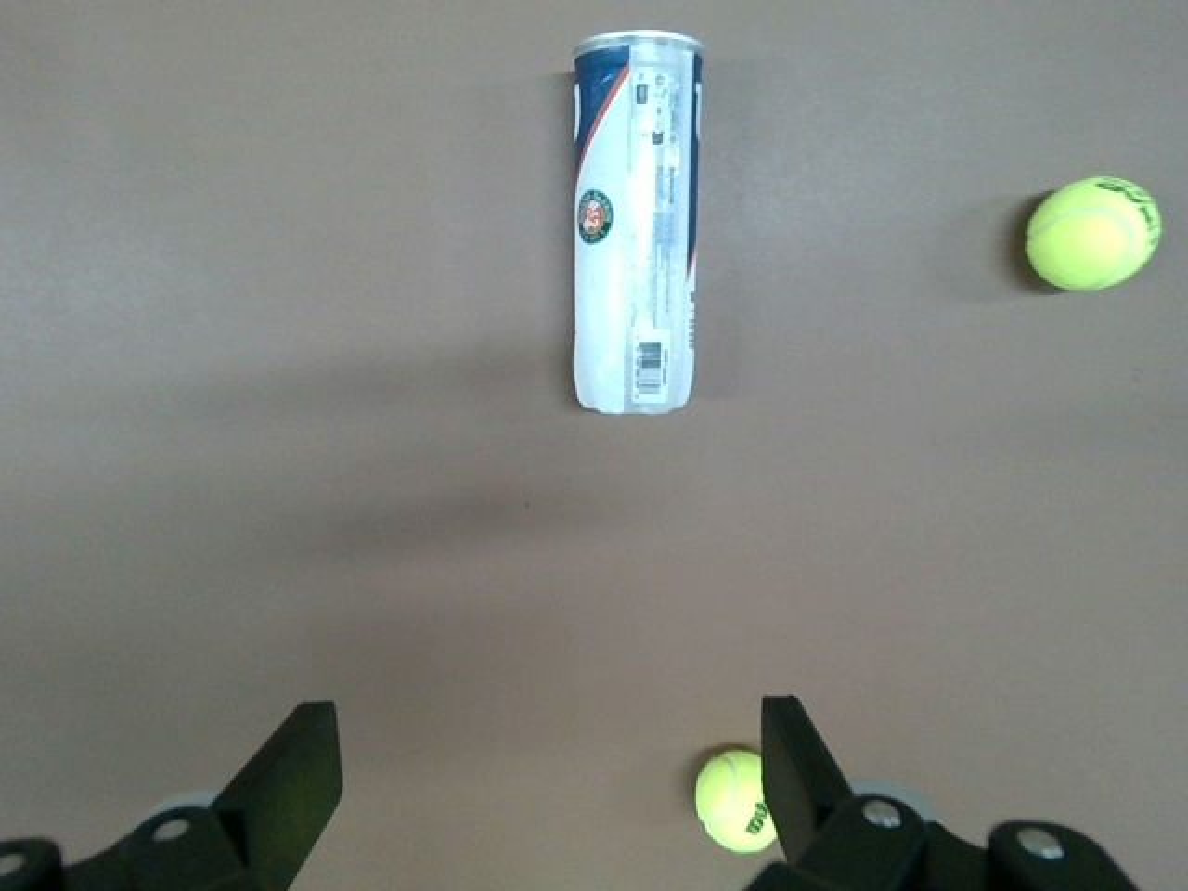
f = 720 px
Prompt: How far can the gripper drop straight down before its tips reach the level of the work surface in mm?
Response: 345

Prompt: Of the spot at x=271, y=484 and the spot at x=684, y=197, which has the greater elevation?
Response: spot at x=684, y=197

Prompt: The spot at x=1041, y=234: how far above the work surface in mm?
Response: 32

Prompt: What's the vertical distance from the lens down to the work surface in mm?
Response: 489

